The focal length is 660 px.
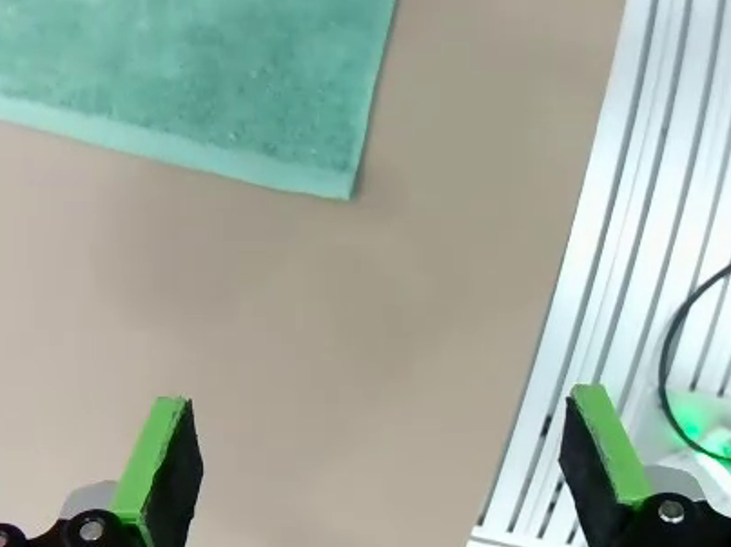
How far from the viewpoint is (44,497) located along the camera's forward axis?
1.638 ft

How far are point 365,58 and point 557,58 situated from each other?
11.9cm

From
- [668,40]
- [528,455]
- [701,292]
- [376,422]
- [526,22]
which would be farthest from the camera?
[528,455]

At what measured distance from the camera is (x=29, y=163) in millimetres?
443

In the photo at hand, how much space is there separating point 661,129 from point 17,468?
2.020ft

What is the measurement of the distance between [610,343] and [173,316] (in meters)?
0.35

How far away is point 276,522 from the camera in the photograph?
0.46 metres

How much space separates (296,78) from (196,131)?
0.248 feet

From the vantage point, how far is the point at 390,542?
45.1cm

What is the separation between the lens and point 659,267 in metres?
0.52

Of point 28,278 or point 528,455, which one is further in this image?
point 528,455

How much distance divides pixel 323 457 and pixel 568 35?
0.32 meters

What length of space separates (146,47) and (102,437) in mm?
293

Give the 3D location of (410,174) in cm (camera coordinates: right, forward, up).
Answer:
(2.8, 40.1, 6.1)

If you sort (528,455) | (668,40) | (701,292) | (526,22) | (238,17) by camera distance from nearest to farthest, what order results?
(526,22) → (238,17) → (668,40) → (701,292) → (528,455)

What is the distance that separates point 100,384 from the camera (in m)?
0.47

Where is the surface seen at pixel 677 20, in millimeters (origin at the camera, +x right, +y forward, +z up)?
(260, 477, 207)

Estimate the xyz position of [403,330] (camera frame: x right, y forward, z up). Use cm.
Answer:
(2.4, 42.0, -3.7)

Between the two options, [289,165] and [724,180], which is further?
[724,180]

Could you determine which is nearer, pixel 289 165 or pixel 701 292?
pixel 289 165

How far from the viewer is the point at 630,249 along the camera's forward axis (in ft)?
1.70

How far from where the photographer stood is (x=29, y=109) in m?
0.43

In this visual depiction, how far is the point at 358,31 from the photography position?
389 millimetres
